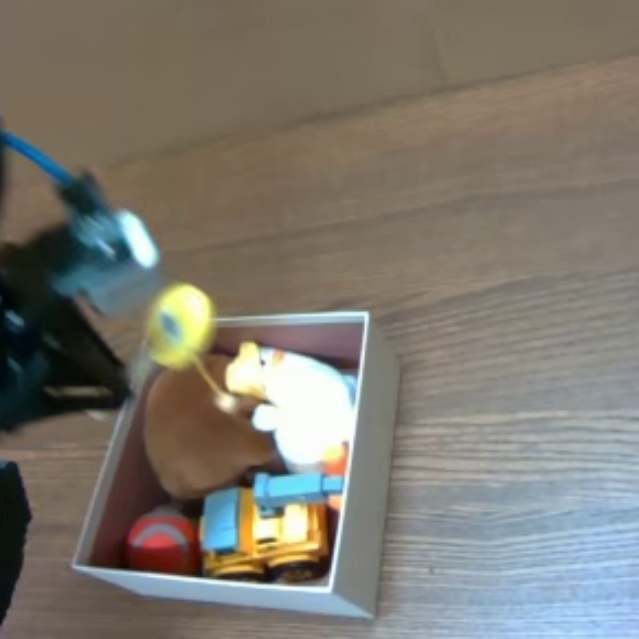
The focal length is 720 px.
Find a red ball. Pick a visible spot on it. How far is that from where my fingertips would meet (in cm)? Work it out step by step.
Where the fingertips would meet: at (350, 502), depth ~ 9.5 cm
Red ball: at (161, 550), depth ~ 50.3 cm
Ahead = object depth - fingertip depth = 50.3 - 9.5 = 40.8 cm
Right of the fingertips ~ -13.5 cm
Down from the fingertips ~ 18.5 cm
Total distance = sqrt(ahead**2 + right**2 + down**2) = sqrt(40.8**2 + (-13.5)**2 + 18.5**2) = 46.8 cm
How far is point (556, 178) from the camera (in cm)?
65.6
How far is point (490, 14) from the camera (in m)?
0.691
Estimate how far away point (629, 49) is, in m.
0.714
